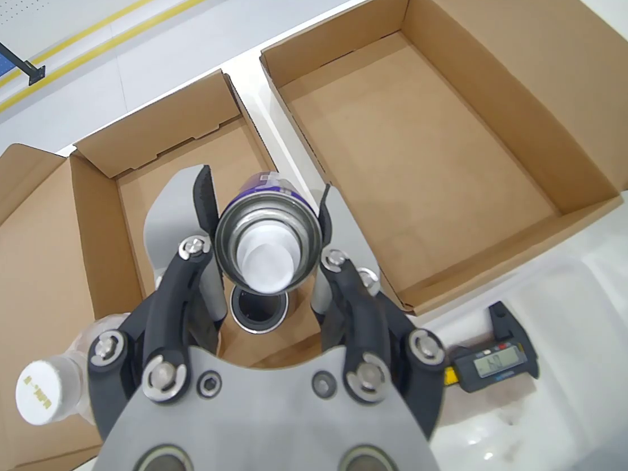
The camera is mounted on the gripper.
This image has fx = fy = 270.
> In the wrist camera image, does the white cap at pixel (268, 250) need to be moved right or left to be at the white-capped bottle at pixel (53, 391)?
Left.
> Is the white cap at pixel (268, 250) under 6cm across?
Yep.
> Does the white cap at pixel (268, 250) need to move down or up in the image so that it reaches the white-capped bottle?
Down.
